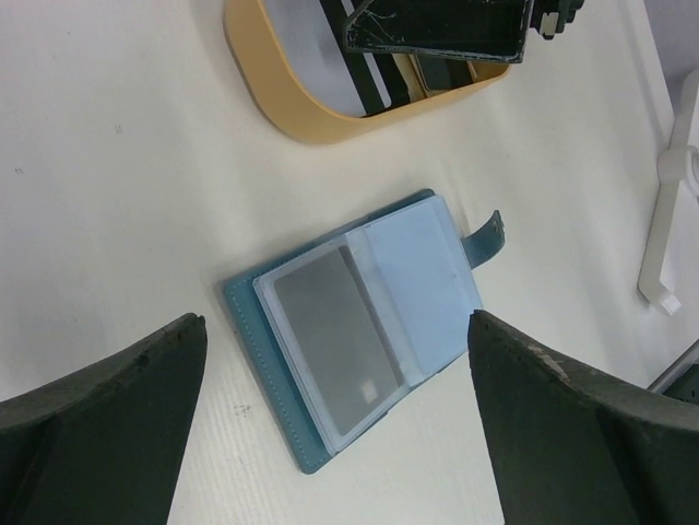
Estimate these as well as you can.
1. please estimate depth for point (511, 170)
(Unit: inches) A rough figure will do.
14 inches.
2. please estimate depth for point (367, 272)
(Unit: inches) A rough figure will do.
10 inches.
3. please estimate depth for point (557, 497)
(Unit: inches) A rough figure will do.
3 inches.
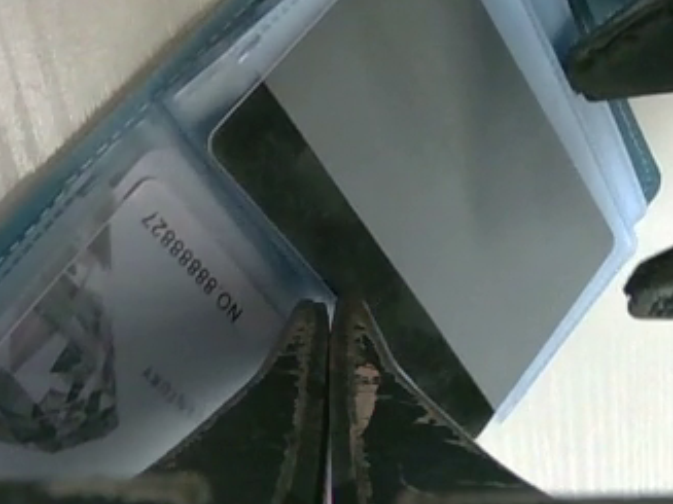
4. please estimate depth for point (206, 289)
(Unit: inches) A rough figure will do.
5 inches.
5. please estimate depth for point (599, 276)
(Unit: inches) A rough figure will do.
7 inches.
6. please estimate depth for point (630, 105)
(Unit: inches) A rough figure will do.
8 inches.
